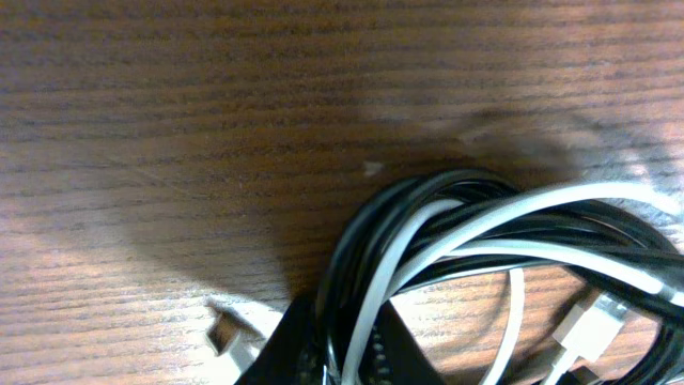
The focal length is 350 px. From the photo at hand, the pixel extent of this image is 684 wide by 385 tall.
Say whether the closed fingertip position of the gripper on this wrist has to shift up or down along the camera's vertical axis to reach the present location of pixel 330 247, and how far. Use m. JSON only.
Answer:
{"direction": "up", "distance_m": 0.020}

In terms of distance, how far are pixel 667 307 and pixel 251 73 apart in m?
0.120

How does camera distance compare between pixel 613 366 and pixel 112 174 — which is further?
pixel 613 366

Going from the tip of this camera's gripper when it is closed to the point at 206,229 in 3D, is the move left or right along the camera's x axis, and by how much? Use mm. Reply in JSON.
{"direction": "left", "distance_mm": 31}

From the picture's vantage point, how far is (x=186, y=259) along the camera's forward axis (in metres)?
0.082

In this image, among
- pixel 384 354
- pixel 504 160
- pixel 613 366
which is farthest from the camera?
pixel 613 366

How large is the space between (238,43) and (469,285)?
87 millimetres

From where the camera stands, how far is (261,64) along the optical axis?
2.56 inches

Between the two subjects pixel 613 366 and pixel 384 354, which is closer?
pixel 384 354

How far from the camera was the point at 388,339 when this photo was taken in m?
0.066

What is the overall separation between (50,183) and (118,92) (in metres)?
0.025

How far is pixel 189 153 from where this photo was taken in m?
0.071

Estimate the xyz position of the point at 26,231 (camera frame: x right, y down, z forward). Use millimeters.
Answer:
(-67, 8, 73)

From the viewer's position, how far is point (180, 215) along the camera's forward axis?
7.7cm

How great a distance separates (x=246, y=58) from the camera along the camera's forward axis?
0.064 metres

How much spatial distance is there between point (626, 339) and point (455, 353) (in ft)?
0.221

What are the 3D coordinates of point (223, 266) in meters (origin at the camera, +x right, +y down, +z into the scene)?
(-0.030, 0.018, 0.085)

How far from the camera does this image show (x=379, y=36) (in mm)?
66

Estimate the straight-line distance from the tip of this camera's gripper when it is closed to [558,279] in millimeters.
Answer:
66

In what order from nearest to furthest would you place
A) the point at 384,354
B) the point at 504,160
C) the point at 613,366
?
1. the point at 384,354
2. the point at 504,160
3. the point at 613,366

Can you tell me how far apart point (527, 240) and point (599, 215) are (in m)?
0.022

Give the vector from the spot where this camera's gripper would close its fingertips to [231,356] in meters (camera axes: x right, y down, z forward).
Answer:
(-0.032, 0.013, 0.004)

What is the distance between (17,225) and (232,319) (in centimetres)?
5.2

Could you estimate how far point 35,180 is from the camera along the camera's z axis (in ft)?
0.223

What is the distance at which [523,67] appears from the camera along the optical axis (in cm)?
7.3

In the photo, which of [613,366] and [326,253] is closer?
[326,253]

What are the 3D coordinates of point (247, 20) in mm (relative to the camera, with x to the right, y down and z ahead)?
(-17, -30, 61)
